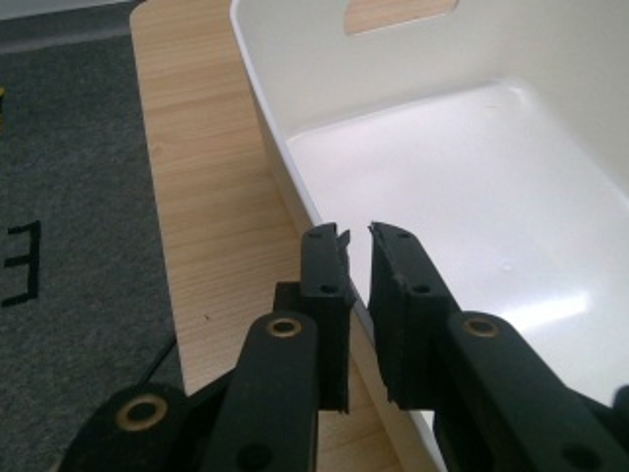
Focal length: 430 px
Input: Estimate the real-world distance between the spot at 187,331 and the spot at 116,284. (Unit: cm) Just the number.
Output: 75.8
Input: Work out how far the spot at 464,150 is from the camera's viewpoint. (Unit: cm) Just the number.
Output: 26.0
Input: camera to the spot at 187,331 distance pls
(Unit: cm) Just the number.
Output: 20.1
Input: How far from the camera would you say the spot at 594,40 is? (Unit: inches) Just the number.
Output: 9.3
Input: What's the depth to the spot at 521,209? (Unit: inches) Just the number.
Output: 9.4
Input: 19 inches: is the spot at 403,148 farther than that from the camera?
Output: no
